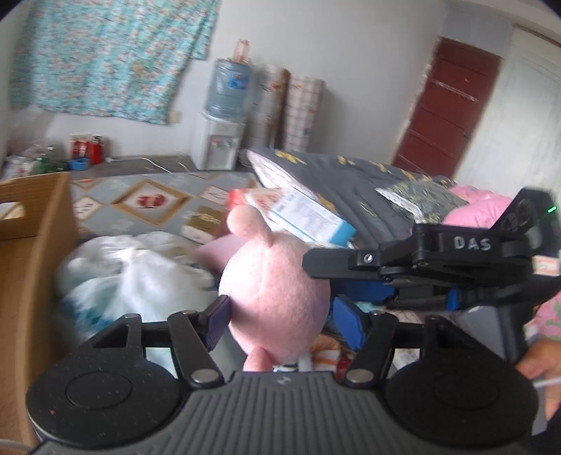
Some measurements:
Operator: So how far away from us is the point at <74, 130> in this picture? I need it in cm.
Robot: 121.2 cm
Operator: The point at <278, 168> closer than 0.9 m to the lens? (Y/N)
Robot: Y
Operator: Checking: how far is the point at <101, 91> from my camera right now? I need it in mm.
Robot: 1158 mm
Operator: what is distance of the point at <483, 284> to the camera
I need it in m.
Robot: 0.121 m
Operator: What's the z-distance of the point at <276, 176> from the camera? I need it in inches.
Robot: 22.7 in
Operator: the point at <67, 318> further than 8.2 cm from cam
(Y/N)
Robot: Y
